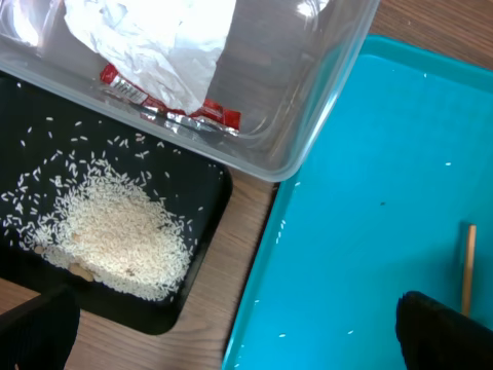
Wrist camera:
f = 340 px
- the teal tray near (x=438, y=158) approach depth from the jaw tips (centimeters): 24.0
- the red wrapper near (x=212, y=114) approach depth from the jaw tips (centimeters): 21.5
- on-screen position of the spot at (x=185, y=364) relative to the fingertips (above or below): below
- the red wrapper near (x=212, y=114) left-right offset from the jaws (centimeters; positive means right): -2.3
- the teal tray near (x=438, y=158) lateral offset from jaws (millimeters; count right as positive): 199
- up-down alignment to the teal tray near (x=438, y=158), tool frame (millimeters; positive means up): -49
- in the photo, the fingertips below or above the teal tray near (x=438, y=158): below
